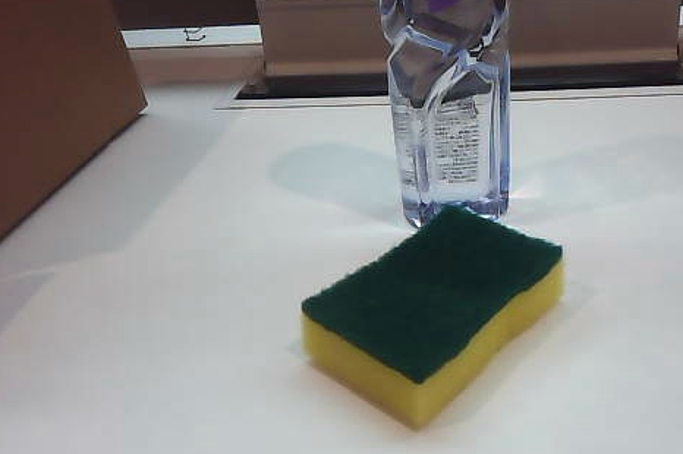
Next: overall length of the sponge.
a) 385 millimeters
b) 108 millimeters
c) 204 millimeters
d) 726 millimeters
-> b) 108 millimeters
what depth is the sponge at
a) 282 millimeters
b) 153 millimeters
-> a) 282 millimeters
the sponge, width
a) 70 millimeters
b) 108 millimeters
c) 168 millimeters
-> a) 70 millimeters
